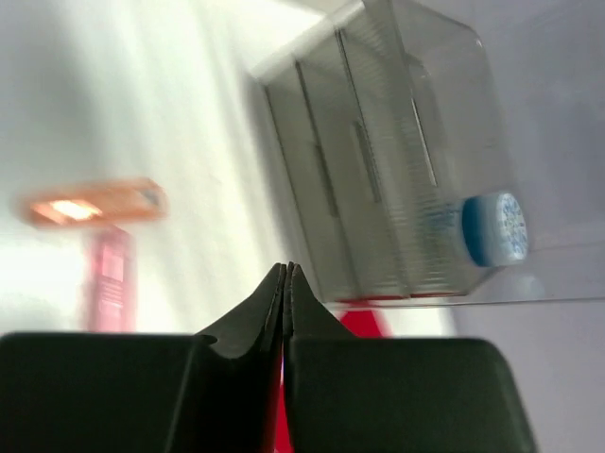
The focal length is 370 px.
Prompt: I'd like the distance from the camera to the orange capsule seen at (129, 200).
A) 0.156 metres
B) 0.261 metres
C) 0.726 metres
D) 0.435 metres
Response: B

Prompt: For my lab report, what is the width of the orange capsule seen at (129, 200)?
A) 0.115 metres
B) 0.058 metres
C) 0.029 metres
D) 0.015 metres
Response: C

